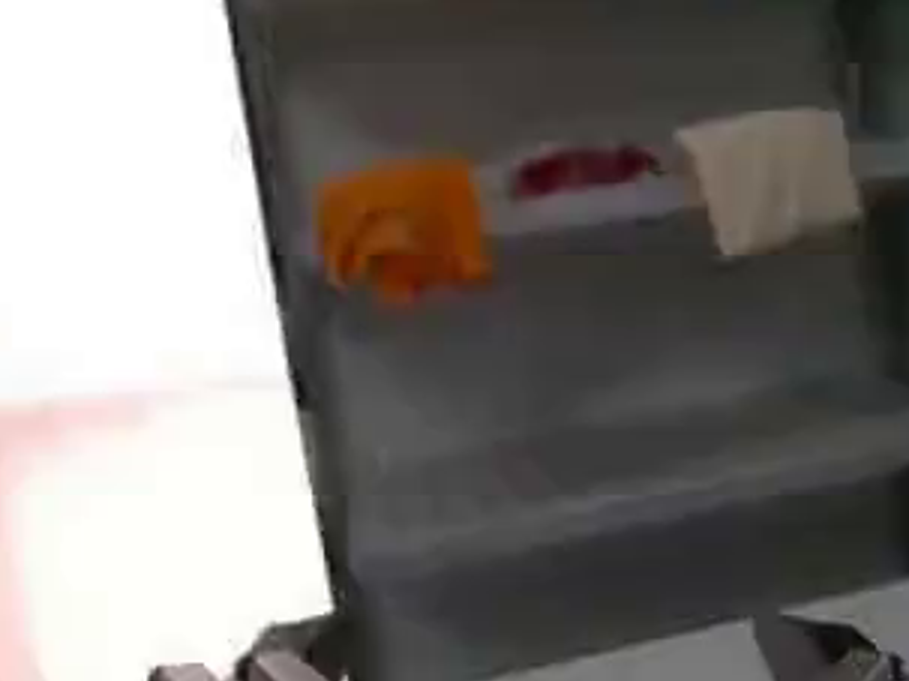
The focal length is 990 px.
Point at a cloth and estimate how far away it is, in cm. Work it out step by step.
Position in the image: (775, 154)
Opposite edges: (758, 114), (786, 242)
Size in the image = √((786 − 758)² + (242 − 114)²) = 131 px
Physical size ≈ 15.5 cm
Distance = focal length × physical size ÷ size in the image = 990 × 15.5 ÷ 131 = 117.1 cm
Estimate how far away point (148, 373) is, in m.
1.615
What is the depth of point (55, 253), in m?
1.584
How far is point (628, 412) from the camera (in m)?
1.536
